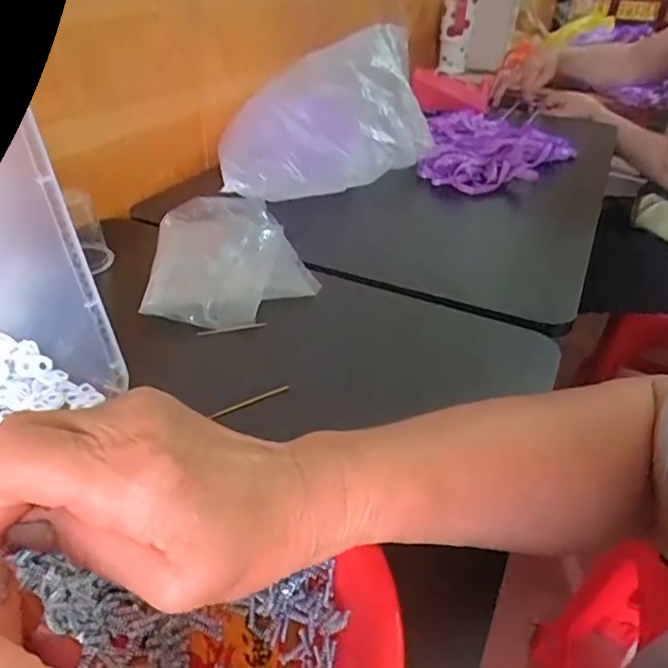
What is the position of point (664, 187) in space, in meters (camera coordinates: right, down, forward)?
(0.636, -0.283, 1.106)

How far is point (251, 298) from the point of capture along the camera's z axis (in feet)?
1.643

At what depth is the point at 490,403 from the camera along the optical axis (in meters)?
0.314

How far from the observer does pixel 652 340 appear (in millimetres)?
1219

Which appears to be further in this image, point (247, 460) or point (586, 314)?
point (586, 314)

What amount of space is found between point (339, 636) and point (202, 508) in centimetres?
12.0

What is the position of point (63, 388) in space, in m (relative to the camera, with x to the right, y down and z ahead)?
(-0.177, 0.035, 0.376)

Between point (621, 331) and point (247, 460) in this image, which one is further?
point (621, 331)

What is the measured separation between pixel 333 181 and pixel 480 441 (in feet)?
1.564

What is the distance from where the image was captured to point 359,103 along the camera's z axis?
696mm

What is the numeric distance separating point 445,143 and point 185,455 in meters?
0.753

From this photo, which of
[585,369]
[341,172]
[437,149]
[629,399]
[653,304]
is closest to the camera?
[629,399]

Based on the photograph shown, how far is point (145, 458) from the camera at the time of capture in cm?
17.8

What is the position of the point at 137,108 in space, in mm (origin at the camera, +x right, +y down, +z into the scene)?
(-251, -288, 734)

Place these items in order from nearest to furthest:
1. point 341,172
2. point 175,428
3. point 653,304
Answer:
1. point 175,428
2. point 341,172
3. point 653,304

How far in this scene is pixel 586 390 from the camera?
33.1 cm

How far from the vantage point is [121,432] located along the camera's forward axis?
185mm

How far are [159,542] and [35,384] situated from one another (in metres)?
0.244

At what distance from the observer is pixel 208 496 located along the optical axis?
7.35 inches

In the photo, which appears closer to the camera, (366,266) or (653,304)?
(366,266)

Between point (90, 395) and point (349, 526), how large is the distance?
0.217 m

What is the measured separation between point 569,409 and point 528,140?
646 millimetres

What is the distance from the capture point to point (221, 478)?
196 mm
